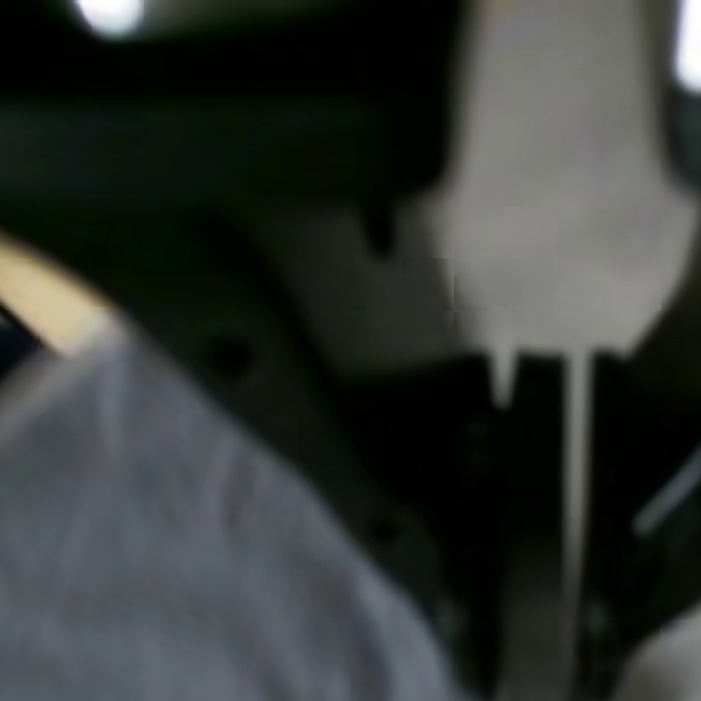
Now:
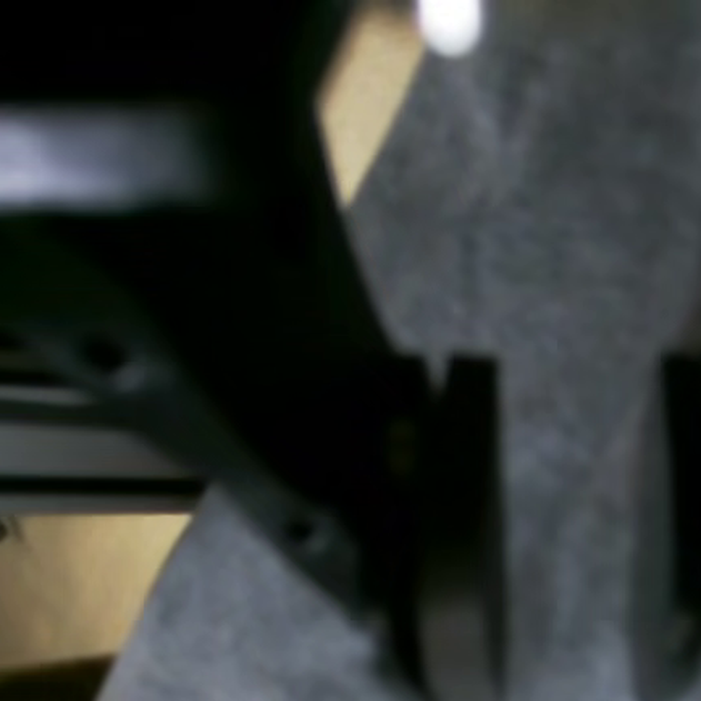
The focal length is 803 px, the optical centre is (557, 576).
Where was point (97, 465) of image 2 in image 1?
out of view
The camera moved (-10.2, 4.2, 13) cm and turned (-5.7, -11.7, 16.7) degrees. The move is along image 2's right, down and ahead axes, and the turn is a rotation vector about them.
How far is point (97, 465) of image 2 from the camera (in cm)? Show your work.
Same point in image 1: out of view, so can't triangulate
Depth by eye ≈ 29.3 cm
